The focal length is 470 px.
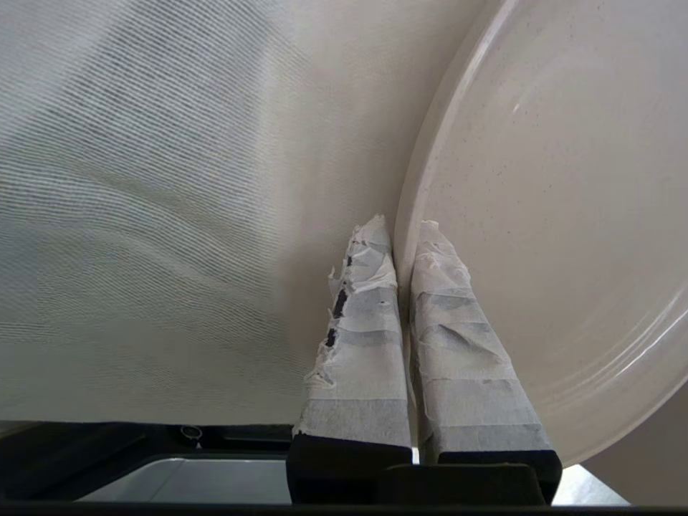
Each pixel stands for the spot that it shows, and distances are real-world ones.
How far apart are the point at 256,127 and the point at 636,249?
178 millimetres

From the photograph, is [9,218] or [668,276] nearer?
[9,218]

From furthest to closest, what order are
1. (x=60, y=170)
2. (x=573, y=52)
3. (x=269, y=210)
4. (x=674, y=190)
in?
(x=674, y=190) → (x=573, y=52) → (x=269, y=210) → (x=60, y=170)

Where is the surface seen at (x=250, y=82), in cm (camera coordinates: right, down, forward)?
(-2.0, -3.8, 10.2)

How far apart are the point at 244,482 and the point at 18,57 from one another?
467 mm

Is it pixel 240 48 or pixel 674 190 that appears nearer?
pixel 240 48

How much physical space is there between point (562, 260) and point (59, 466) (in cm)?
46.0

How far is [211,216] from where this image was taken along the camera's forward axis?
10.8 centimetres

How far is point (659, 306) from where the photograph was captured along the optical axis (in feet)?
0.699

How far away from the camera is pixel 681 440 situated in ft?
0.737

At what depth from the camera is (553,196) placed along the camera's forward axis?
0.171 meters

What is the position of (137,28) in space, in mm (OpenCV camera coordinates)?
(-39, -43, 89)

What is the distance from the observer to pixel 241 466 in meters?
0.460

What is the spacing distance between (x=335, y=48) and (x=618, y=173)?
132 millimetres

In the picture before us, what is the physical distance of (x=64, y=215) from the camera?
94mm

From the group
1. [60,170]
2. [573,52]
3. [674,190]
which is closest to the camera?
[60,170]

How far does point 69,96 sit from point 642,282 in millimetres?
227

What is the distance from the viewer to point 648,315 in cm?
21.3

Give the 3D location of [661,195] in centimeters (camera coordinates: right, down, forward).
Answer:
(13.7, -2.7, 19.5)

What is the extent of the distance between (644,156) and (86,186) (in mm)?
196

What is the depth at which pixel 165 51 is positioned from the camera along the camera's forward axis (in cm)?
9.2

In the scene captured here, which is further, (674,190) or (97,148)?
(674,190)

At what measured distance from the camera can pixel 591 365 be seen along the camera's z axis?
0.207m
